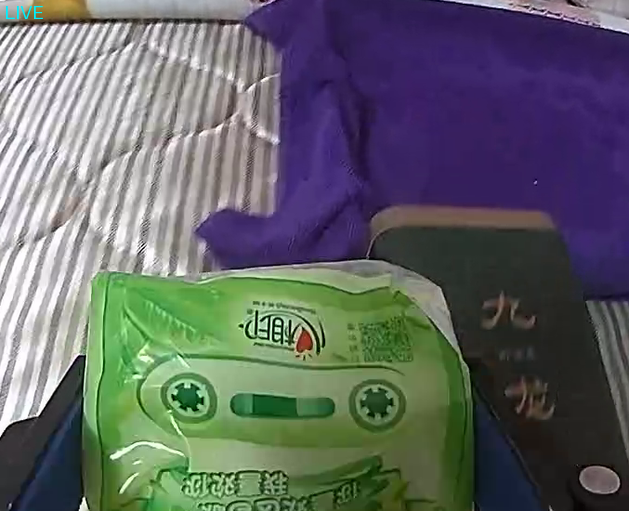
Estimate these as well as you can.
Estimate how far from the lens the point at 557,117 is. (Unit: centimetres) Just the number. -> 35.0
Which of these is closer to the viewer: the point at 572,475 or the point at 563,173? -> point at 572,475
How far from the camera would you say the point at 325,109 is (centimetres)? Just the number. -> 27.5
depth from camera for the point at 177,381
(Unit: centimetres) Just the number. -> 8.8
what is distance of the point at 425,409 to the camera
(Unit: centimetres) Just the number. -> 9.5
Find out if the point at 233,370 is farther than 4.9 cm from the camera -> yes
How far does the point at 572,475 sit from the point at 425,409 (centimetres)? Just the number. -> 2.9
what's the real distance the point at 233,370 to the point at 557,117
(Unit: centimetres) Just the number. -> 33.4
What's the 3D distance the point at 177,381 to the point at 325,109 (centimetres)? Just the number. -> 21.1
